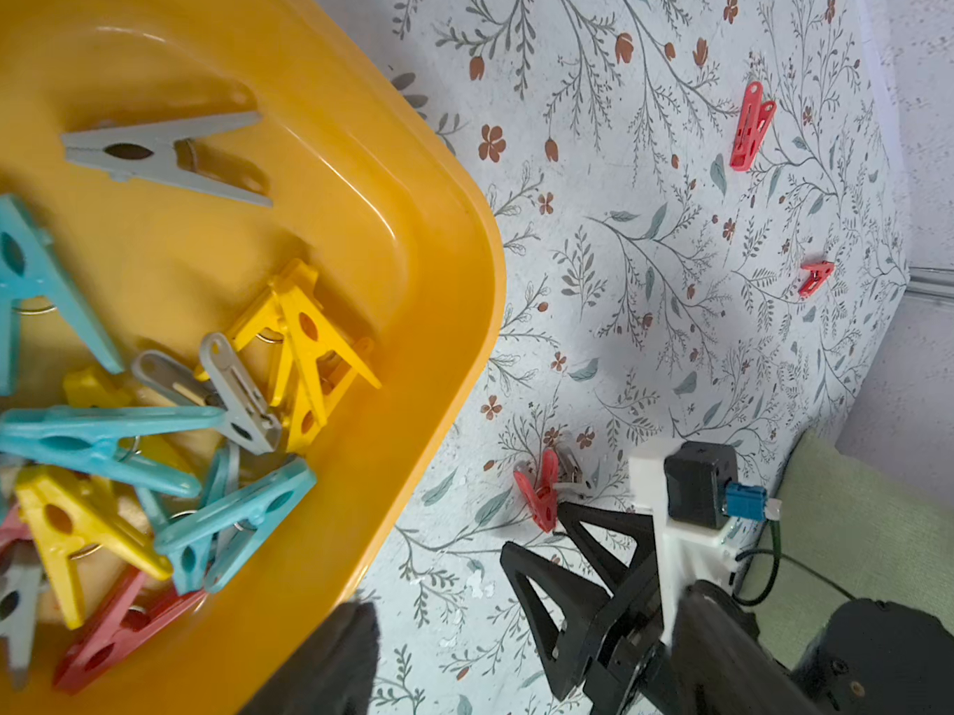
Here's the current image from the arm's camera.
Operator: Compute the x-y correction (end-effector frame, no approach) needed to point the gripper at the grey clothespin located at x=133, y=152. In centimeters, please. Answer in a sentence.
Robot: Move 12.8 cm left and 7.6 cm up to align with the grey clothespin located at x=133, y=152.
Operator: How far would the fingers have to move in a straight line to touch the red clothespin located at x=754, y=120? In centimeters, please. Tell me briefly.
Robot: Something like 38.0 cm.
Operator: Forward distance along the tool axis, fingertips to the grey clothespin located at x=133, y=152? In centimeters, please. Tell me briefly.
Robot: I'd say 9.9 cm.
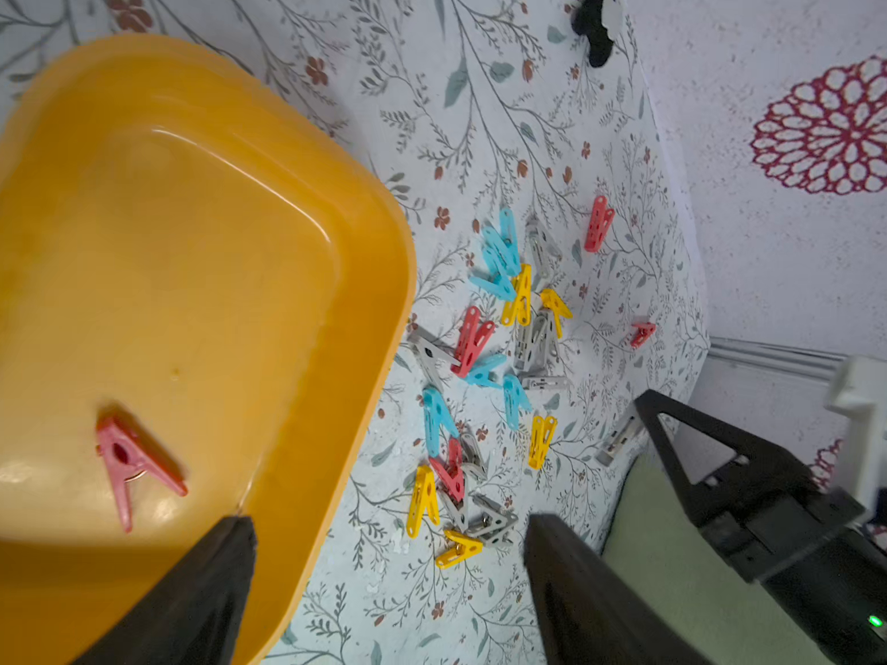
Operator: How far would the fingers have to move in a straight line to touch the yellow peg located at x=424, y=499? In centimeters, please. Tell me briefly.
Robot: Something like 24.5 cm.
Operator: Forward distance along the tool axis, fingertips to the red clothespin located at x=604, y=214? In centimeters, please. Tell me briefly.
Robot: I'd say 37.2 cm.
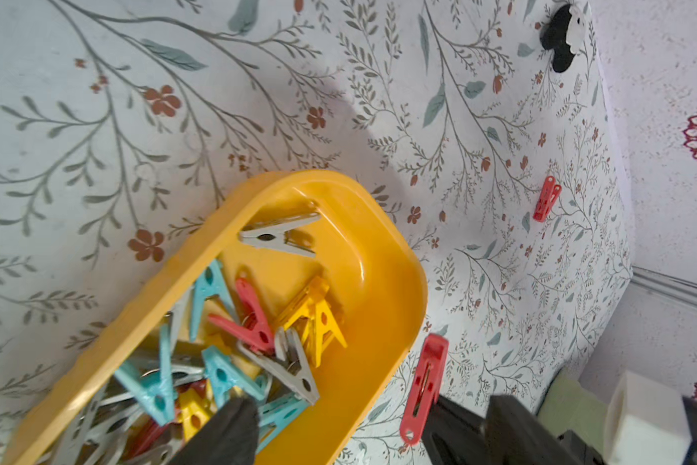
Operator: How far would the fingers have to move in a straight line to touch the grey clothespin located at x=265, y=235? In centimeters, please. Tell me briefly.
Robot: Something like 15.4 cm.
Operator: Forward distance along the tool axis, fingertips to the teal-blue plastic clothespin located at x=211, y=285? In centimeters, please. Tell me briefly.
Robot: I'd say 10.5 cm.
